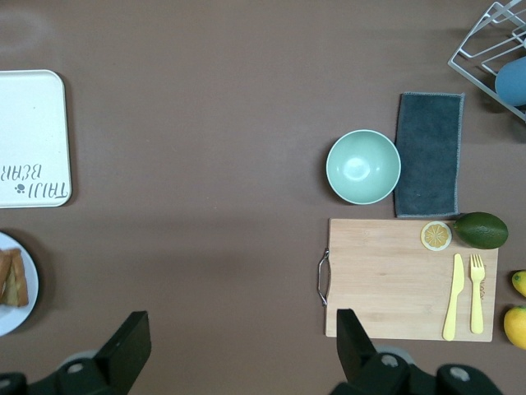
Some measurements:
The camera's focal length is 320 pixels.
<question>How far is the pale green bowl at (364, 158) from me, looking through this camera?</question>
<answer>I'd say 23.6 inches.</answer>
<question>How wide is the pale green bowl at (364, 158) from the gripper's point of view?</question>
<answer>Approximately 5.2 inches.</answer>
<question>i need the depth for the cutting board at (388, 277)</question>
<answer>The cutting board at (388, 277) sits about 24.3 inches away.</answer>
